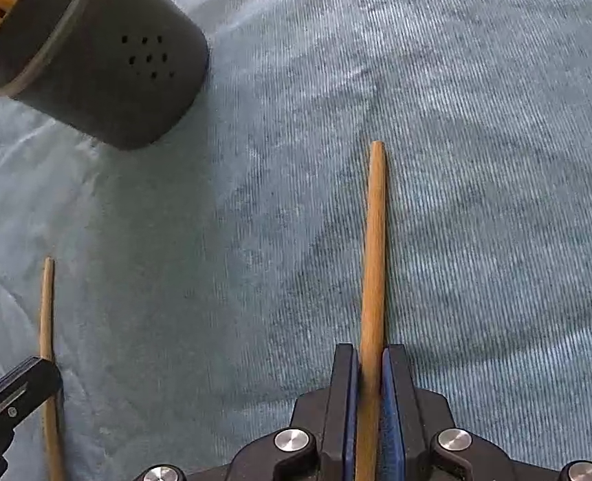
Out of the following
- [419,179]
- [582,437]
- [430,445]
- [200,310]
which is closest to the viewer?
[430,445]

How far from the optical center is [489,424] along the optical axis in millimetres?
106

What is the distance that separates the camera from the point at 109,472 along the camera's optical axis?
0.549ft

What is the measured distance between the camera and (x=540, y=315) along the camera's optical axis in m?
0.106

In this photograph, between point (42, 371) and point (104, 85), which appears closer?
point (104, 85)

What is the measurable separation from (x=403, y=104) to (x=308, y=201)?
4.8cm

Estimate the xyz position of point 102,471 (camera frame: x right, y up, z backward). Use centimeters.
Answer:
(-10.0, -11.0, -17.0)

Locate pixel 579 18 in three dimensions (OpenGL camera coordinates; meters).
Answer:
(0.102, 0.085, -0.115)

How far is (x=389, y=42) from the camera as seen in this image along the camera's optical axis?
0.483ft

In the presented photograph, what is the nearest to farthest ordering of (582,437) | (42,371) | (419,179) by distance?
(582,437) → (419,179) → (42,371)

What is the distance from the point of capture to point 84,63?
135mm

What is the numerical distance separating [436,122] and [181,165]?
0.354ft

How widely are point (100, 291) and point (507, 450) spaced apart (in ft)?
0.597

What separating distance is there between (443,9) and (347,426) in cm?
14.9

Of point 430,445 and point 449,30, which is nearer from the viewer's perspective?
point 430,445

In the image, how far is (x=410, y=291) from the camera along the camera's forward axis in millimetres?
126

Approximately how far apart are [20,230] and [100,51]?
163 millimetres

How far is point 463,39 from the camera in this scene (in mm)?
134

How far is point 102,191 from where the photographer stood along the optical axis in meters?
0.202

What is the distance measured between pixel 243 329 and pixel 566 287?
0.356ft

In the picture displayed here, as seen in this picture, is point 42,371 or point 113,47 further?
point 42,371

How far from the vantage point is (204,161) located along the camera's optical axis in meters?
0.174

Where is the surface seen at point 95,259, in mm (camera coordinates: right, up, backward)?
(-101, -9, -194)
